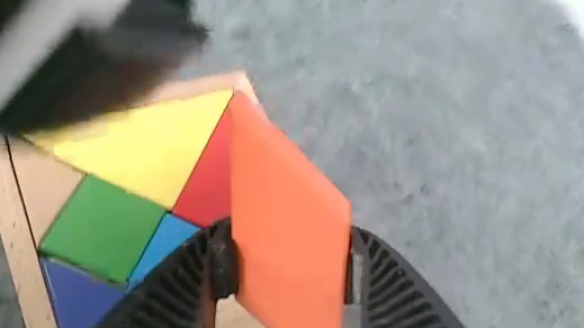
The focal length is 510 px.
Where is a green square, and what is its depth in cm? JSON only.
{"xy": [101, 230], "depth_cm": 20.2}
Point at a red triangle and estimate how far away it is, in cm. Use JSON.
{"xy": [201, 205], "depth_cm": 22.0}
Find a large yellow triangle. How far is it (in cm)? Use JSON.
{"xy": [144, 148], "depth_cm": 22.2}
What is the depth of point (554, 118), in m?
0.336
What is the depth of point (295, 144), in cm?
26.0
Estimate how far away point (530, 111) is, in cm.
33.0
